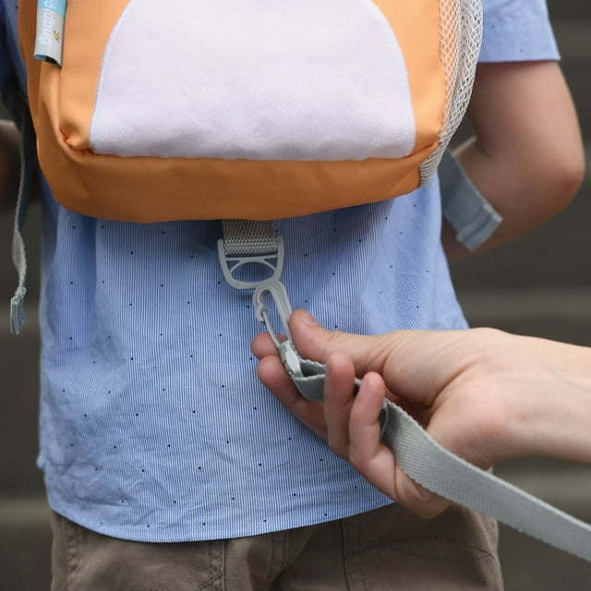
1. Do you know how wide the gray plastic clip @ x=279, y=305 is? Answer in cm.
2.0
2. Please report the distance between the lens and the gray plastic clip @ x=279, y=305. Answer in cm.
79.3
